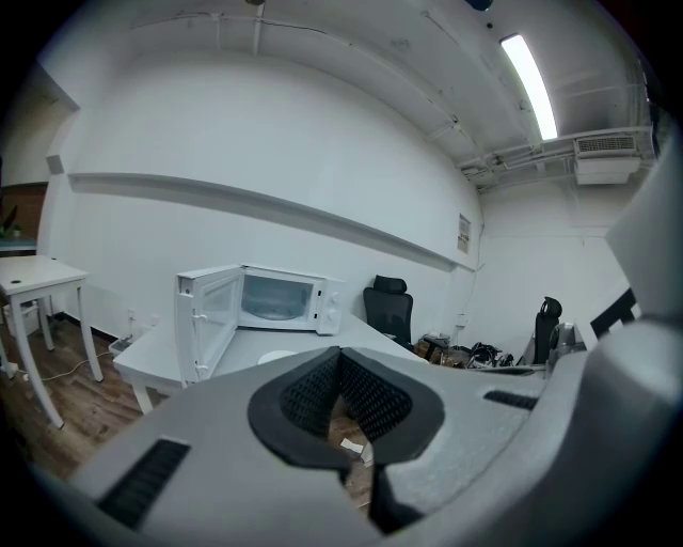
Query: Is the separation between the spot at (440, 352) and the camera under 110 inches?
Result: Yes
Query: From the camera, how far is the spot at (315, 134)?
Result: The spot at (315, 134) sits 1093 millimeters from the camera.
